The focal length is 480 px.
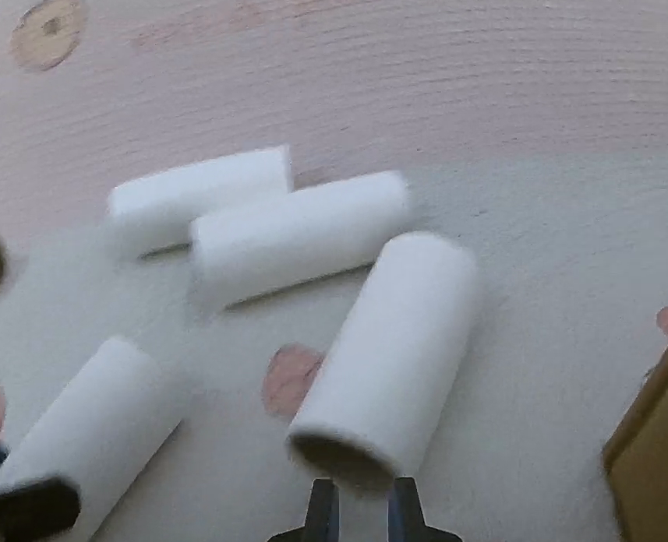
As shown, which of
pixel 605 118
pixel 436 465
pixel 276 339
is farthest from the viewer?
pixel 605 118

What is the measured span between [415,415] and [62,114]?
12.38 inches

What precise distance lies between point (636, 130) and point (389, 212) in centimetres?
19.9

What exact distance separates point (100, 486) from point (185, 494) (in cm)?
3.2

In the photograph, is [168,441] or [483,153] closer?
[168,441]

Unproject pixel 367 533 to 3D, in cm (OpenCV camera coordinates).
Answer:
(1.1, 8.5, 13.9)

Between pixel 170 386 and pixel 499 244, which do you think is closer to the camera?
pixel 170 386

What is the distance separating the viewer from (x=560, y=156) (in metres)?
0.285

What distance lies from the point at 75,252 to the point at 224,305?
133 mm

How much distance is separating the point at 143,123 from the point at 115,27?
0.077 m

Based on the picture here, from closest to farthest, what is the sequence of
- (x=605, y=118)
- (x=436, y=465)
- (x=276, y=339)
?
(x=436, y=465) < (x=276, y=339) < (x=605, y=118)

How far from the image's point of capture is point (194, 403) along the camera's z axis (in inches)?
7.23

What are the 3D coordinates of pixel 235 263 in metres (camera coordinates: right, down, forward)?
(-0.044, -0.004, 0.213)

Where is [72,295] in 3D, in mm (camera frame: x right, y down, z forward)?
(-150, 8, 248)

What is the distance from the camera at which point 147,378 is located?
167 mm

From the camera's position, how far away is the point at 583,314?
0.197m

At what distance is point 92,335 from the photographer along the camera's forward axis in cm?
22.2

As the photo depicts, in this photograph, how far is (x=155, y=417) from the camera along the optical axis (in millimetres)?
163

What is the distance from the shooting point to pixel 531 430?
0.159 metres

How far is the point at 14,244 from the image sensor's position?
0.302 metres

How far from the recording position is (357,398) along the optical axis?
14.6 centimetres

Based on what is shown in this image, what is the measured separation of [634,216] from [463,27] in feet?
0.517

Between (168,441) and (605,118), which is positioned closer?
(168,441)
